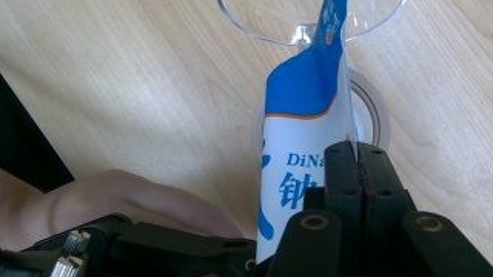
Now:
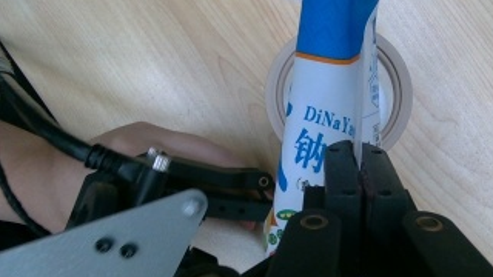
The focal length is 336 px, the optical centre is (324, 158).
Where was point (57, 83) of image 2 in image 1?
[48, 102]
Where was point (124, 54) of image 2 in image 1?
[114, 75]
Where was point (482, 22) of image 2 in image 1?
[461, 51]
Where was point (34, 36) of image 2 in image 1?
[25, 55]
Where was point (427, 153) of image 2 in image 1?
[407, 175]
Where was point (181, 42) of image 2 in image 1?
[171, 64]
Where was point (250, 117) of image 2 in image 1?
[238, 139]
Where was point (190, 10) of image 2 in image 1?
[180, 33]
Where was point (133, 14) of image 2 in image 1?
[124, 36]
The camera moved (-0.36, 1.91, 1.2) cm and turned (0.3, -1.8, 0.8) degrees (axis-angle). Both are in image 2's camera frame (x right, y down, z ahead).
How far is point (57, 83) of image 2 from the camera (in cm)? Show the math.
In image 1: (48, 102)
Lens distortion: small
With the camera's turn undone = (48, 102) rotated by (-0.3, 1.8, -0.8) degrees = (65, 109)
Disparity in y = 109 - 83 = 26 px
Pixels from centre = 109 - 158 = -49 px
Depth = (focal length * move down - pixels from centre * move ahead) / disparity = (336 * 1.91 - (-49) * 1.2) / 26 = (641.76 - (-58.8)) / 26 = 700.56 / 26 = 26.9 cm
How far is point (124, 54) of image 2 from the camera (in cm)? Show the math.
In image 1: (114, 75)
Lens distortion: small
With the camera's turn undone = (114, 75) rotated by (-0.3, 1.8, -0.8) degrees = (128, 81)
Disparity in y = 81 - 54 = 27 px
Pixels from centre = 81 - 158 = -77 px
Depth = (focal length * move down - pixels from centre * move ahead) / disparity = (336 * 1.91 - (-77) * 1.2) / 27 = (641.76 - (-92.4)) / 27 = 734.16 / 27 = 27.2 cm
